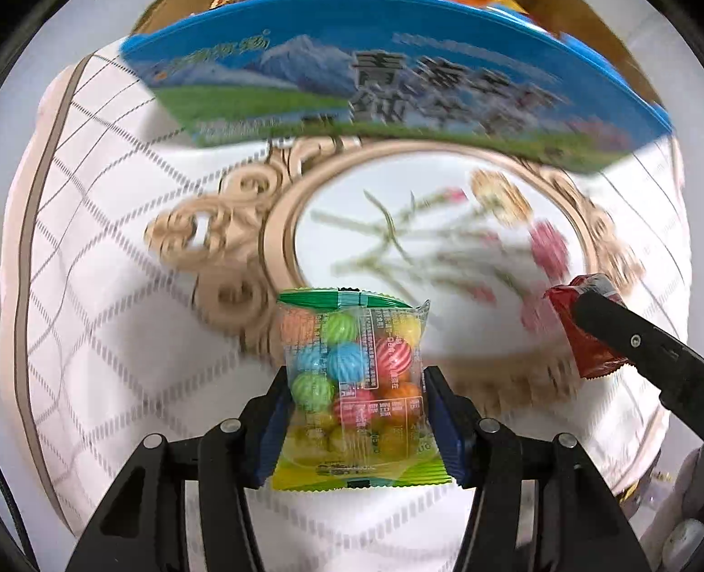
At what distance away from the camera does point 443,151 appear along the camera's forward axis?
18.0 cm

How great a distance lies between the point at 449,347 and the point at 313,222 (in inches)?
4.26

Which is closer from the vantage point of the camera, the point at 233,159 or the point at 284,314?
the point at 284,314

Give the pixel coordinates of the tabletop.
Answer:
[106, 271]

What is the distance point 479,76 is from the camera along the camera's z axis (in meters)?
0.099

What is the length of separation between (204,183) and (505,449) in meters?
0.212

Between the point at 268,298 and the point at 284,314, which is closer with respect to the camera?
the point at 284,314

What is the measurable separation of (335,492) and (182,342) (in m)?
0.112

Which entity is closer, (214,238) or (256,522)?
(256,522)

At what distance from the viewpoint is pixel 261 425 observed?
0.255 feet

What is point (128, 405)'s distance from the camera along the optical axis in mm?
111

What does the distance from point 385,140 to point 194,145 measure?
0.137m

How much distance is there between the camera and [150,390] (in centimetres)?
11.7

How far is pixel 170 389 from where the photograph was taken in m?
0.120

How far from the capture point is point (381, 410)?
4.01 inches

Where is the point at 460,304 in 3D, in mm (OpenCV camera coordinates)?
(64, 11, 158)

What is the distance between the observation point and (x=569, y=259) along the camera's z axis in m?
0.172

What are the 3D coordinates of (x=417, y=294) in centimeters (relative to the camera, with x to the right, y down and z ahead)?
(3.8, 0.5, 15.7)
